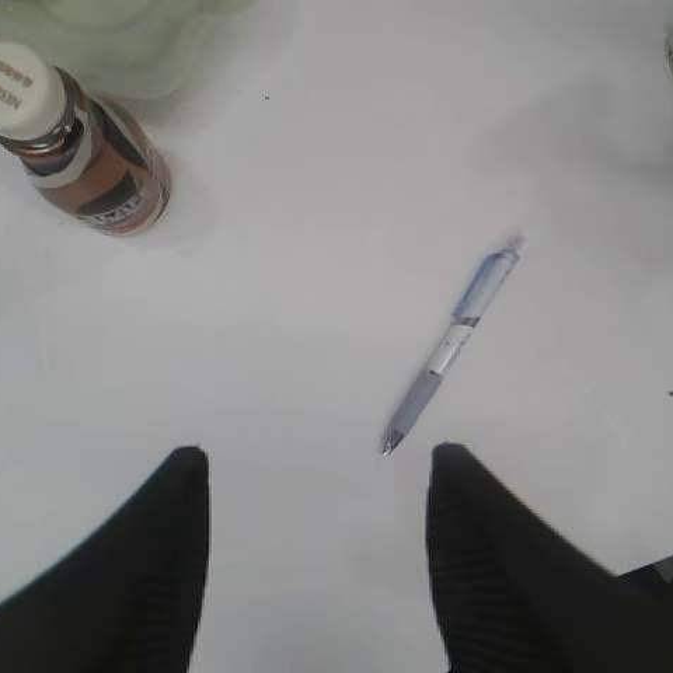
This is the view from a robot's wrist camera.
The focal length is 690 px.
How much lateral travel brings the tool tip in line with the blue-grey pen at <498, 265>?
Options: left: 0.107 meters | right: 0.107 meters
-> right: 0.107 meters
Estimate how much forward motion is left before the fingertips come level with the blue-grey pen at <498, 265>.
Options: 0.550 meters | 0.282 meters
-> 0.282 meters
